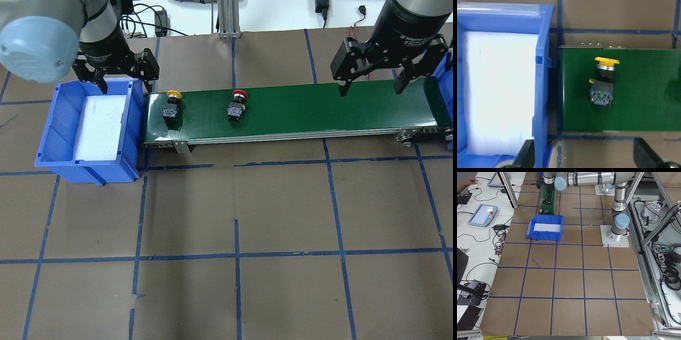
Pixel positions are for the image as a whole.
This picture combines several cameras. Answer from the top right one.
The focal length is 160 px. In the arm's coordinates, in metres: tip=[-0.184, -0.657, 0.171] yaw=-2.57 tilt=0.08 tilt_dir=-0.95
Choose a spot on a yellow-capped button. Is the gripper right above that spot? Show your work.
Yellow-capped button: at (603, 84)
Spot straight below the gripper: (578, 114)
Gap right in the image ≈ 0.045 m
Gap up in the image ≈ 0.053 m
Image right, in the arm's axes = (cos(yaw), sin(yaw)) = (cos(-2.57), sin(-2.57)) = (-0.841, -0.541)
Image up, in the arm's axes = (-sin(yaw), cos(yaw)) = (0.541, -0.841)
Move = gap right * image right + gap up * image up = 0.045 * (-0.841, -0.541) + 0.053 * (0.541, -0.841) = (-0.009, -0.069) m
Goal = tip + move = (-0.184, -0.657) + (-0.009, -0.069) = (-0.193, -0.726) m
Length of the move = sqrt((-0.009)^2 + (-0.069)^2) = 0.070 m
Lined up (within 0.02 m)? 0.070 >= 0.02, so no
